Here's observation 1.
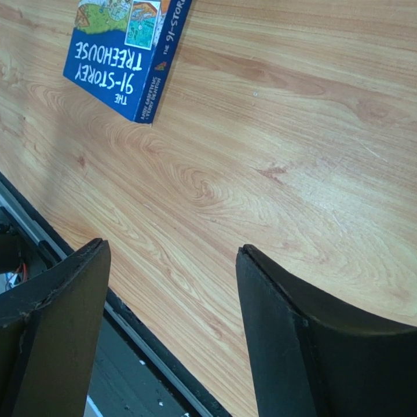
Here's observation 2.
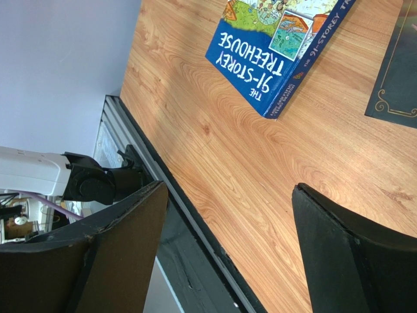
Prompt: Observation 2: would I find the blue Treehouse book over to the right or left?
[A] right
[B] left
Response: A

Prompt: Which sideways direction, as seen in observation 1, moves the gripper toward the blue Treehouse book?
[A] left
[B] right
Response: A

